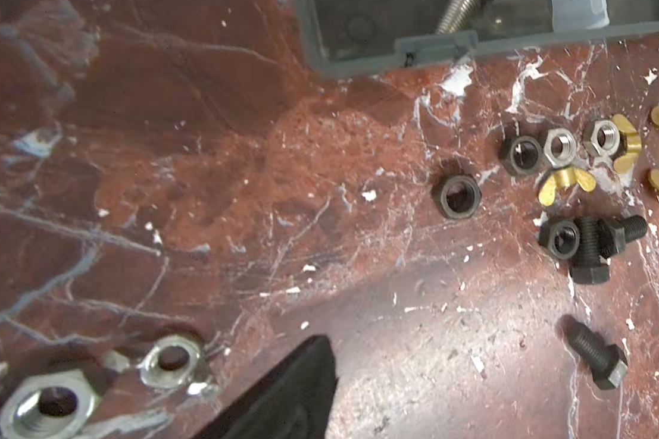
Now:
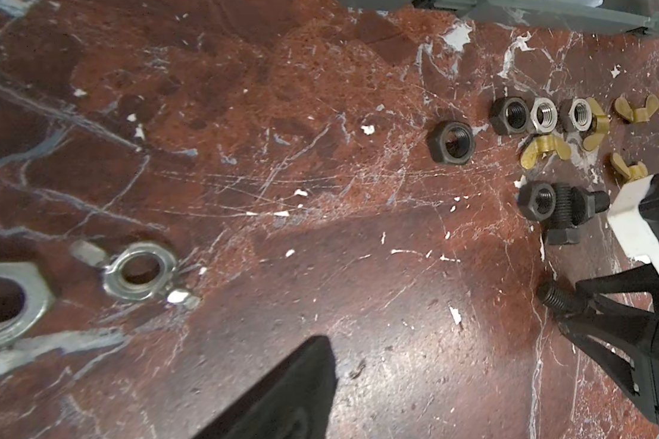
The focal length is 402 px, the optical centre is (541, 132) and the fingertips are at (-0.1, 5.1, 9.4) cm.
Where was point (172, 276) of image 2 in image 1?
[199, 361]
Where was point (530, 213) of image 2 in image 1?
[551, 253]
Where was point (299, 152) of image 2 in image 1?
[303, 230]
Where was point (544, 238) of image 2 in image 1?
[571, 275]
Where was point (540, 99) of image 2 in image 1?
[555, 129]
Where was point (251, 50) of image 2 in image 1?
[247, 142]
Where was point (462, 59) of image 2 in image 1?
[464, 103]
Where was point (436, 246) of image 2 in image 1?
[451, 298]
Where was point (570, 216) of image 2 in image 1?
[598, 251]
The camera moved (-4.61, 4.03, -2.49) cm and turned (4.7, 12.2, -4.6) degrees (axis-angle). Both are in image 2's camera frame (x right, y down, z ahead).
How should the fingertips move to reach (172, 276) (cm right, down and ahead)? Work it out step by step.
Match in image 1: (199, 361)
Lens distortion: small
Corrected for the turn = (199, 361) rotated by (-4.7, -12.2, 4.6) degrees = (-42, 436)
Shift in x = -42 - 172 = -214 px
Pixels from centre = -42 - 541 = -583 px
Depth = (focal length · move right - pixels from centre · move ahead) / shift = (402 · (-4.61) - (-583) · (-2.49)) / (-214) = (-1853.22 - 1451.67) / (-214) = -3304.89 / (-214) = 15.4 cm
Right of the camera ≈ -14.2 cm
Down from the camera ≈ 5.2 cm
From the fingertips = (right, down, depth) - fingertips = (-14.2, 5.2, 15.4) - (-0.1, 5.1, 9.4) = (-14.1, 0.1, 6.0) cm
If I closed now, would that point be between the fingertips? no
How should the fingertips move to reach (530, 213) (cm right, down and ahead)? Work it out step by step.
Match in image 1: (551, 253)
Lens distortion: small
Corrected for the turn = (551, 253) rotated by (-4.7, -12.2, 4.6) degrees = (452, 290)
Shift in x = 452 - 530 = -78 px
Pixels from centre = 452 - 541 = -89 px
Depth = (focal length · move right - pixels from centre · move ahead) / shift = (402 · (-4.61) - (-89) · (-2.49)) / (-78) = (-1853.22 - 221.61) / (-78) = -2074.83 / (-78) = 26.6 cm
Right of the camera ≈ -0.8 cm
Down from the camera ≈ 5.0 cm
From the fingertips = (right, down, depth) - fingertips = (-0.8, 5.0, 26.6) - (-0.1, 5.1, 9.4) = (-0.7, -0.1, 17.2) cm
If I closed now, would that point be between the fingertips? no
